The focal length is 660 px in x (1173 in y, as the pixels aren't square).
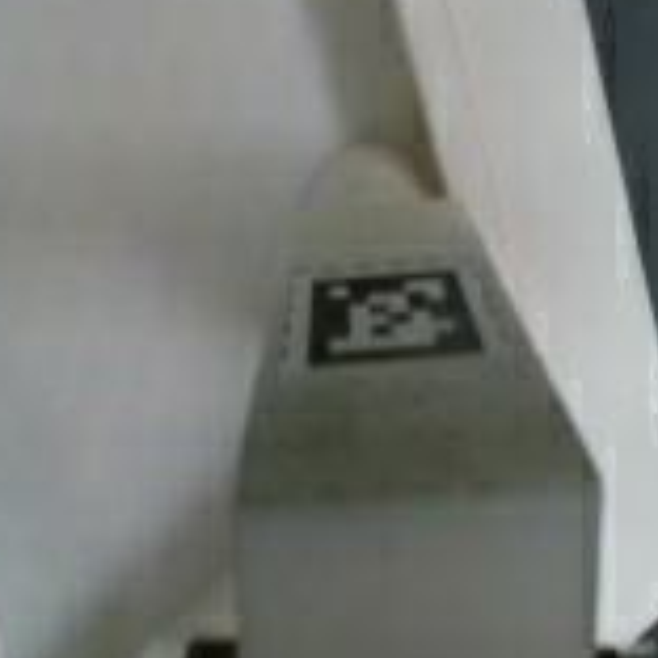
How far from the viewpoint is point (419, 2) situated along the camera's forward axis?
0.109m

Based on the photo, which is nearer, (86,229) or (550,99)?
(550,99)

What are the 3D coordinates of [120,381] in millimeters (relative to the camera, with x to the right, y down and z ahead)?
(-46, 7, 148)

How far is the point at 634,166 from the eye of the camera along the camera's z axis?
5.62 inches

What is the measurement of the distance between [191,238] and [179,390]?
0.065ft

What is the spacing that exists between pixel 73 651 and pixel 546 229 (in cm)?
12.0

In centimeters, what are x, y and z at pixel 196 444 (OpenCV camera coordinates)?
(-3.0, 1.5, 15.1)

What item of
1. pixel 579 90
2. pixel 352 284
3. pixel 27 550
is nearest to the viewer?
pixel 352 284

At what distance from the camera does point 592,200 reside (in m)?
0.115

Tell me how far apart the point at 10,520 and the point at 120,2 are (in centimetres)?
7.1

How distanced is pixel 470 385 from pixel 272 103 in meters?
0.081

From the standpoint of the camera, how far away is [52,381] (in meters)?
0.148

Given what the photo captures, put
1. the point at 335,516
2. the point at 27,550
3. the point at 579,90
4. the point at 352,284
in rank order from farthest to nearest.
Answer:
the point at 27,550 → the point at 579,90 → the point at 352,284 → the point at 335,516

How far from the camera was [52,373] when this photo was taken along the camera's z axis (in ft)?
0.484

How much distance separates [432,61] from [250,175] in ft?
0.147

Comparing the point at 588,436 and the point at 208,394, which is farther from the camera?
the point at 208,394

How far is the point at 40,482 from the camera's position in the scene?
5.99 inches

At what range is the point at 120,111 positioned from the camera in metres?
0.138

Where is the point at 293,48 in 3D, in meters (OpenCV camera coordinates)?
(-0.007, -0.032, 0.135)

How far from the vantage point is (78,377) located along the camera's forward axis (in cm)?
14.8

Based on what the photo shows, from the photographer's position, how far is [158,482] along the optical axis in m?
0.152

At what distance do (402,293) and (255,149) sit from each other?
64 millimetres

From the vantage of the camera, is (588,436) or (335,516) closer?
(335,516)
